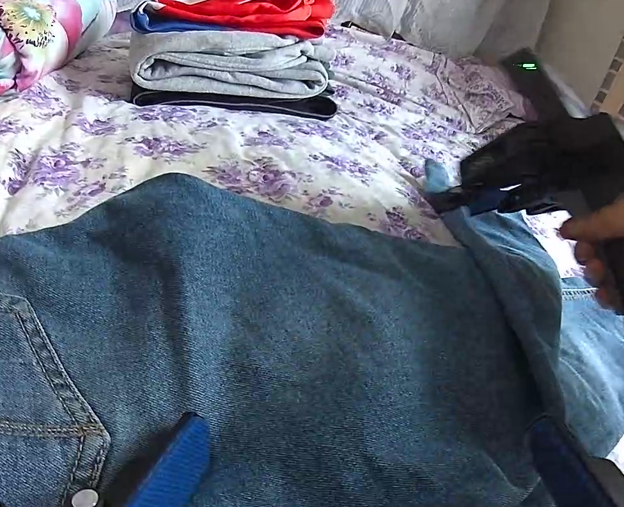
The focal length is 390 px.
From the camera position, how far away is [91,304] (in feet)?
0.405

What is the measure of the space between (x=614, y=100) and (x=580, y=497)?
2.908ft

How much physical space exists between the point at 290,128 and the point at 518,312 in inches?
12.19

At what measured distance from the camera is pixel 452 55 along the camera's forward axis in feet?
2.744

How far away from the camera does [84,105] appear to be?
0.321 metres

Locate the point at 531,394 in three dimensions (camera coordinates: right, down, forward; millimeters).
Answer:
(93, 59, 140)

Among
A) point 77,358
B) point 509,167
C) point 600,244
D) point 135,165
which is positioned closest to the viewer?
point 77,358

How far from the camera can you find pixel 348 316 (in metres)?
0.148

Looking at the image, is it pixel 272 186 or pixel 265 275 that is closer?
pixel 265 275

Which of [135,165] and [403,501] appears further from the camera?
[135,165]

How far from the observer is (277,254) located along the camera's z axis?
0.539ft

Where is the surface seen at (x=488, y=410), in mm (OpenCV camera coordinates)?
(66, 59, 130)

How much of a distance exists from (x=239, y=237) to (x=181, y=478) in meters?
0.100

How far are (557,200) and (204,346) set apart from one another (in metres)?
0.224

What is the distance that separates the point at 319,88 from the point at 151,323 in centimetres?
40.3

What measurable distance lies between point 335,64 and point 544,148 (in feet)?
1.807

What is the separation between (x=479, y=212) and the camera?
30.8 centimetres

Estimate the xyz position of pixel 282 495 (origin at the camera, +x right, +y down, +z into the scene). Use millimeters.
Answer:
(-10, 65, 93)

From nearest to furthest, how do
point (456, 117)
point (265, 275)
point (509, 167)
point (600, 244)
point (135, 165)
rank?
point (265, 275), point (600, 244), point (509, 167), point (135, 165), point (456, 117)

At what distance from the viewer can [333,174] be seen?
32.3 cm

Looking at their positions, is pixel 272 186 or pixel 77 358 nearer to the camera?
pixel 77 358

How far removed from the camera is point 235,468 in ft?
0.317

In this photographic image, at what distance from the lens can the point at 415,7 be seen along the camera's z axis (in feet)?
2.396
